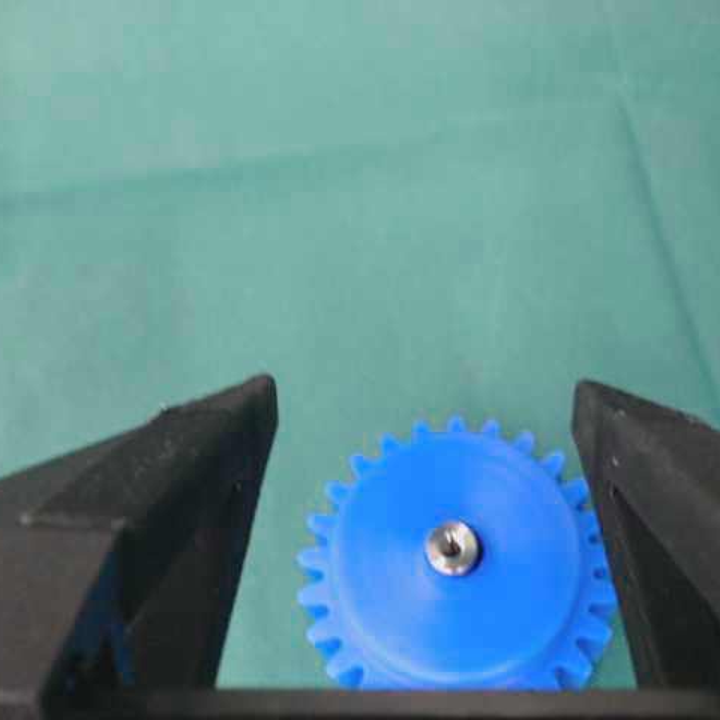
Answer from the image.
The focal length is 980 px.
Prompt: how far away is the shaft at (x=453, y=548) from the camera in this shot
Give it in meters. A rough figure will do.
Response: About 0.22 meters.

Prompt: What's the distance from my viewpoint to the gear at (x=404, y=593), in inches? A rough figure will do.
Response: Approximately 9 inches.

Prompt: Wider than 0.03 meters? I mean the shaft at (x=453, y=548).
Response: no

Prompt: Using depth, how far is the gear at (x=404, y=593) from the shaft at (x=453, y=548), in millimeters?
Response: ~15 millimeters

